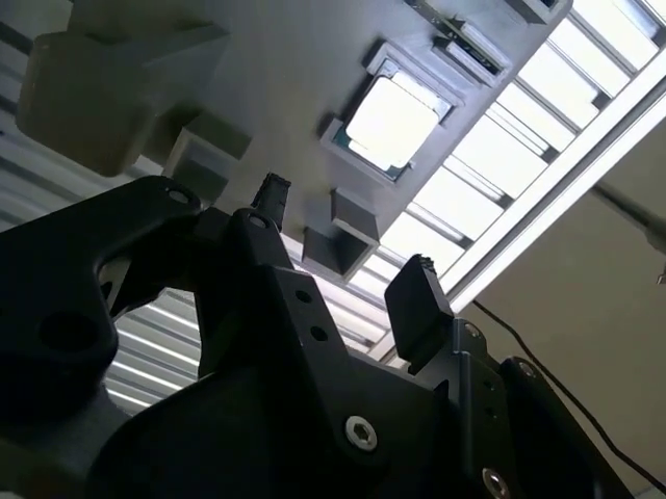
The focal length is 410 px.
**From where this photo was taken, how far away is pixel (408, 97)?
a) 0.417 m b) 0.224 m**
b) 0.224 m

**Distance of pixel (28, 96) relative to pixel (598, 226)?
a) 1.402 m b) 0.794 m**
a) 1.402 m

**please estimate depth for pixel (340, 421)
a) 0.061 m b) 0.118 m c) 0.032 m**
a) 0.061 m

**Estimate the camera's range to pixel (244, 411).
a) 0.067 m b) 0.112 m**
a) 0.067 m

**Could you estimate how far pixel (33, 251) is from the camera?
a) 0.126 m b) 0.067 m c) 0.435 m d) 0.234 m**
b) 0.067 m

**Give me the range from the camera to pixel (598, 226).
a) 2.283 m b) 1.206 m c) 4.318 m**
b) 1.206 m

